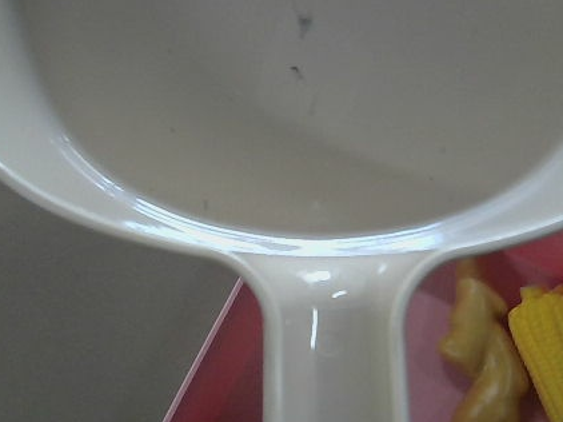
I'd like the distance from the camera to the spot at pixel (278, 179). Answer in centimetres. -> 19cm
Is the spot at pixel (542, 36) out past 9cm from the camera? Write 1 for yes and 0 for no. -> 1
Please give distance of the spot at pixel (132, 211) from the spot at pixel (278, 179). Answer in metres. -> 0.05m
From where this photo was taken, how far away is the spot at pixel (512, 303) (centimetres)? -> 44cm
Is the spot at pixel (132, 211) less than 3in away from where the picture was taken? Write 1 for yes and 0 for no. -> 0
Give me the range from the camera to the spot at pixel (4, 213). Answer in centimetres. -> 50cm
